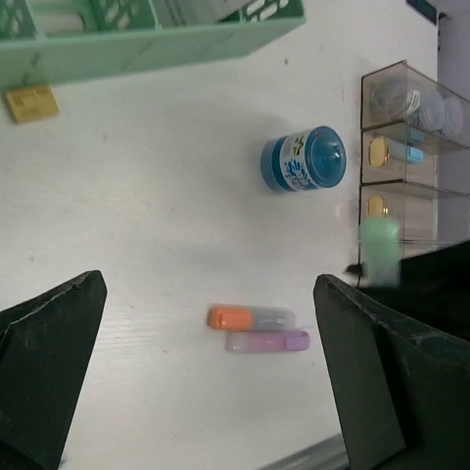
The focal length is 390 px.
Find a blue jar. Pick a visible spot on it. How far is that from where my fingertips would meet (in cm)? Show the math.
Where the fingertips would meet: at (207, 282), depth ≈ 14.9 cm
Blue jar: at (305, 161), depth ≈ 38.4 cm
Forward = object depth − fingertip depth = 38.4 − 14.9 = 23.5 cm
Right of the fingertips ≈ 8.9 cm
Down from the fingertips ≈ -9.4 cm
Distance = √(forward² + right² + down²) = √(23.5² + 8.9² + (-9.4)²) = 26.8 cm
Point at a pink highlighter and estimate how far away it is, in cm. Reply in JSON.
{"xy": [291, 340], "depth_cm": 44.8}
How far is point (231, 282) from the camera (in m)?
0.414
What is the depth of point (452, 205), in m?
0.727
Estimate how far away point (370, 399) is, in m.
0.095
